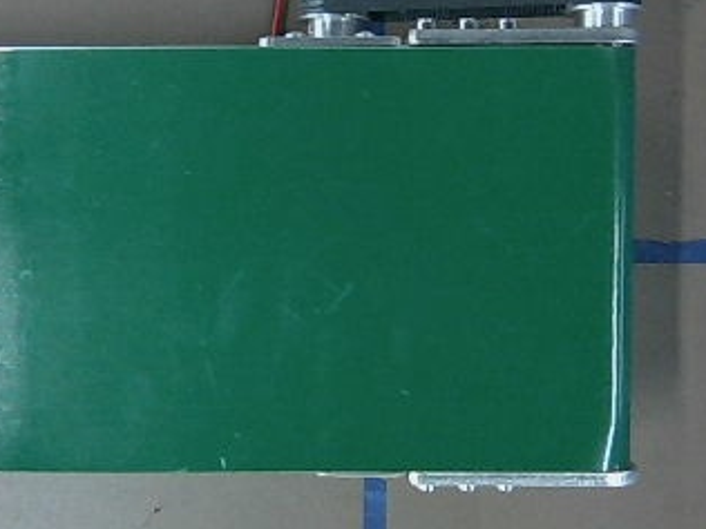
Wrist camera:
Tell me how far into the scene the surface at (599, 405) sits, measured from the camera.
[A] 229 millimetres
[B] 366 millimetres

[B] 366 millimetres

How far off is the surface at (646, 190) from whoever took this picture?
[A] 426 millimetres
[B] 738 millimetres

[A] 426 millimetres

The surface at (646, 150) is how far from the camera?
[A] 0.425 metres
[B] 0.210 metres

[A] 0.425 metres

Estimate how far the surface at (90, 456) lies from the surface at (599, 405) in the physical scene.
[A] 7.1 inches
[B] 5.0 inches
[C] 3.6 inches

[A] 7.1 inches

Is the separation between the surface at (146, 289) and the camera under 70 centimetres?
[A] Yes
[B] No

[A] Yes

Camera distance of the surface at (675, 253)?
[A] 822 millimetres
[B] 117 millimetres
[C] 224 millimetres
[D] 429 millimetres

[D] 429 millimetres

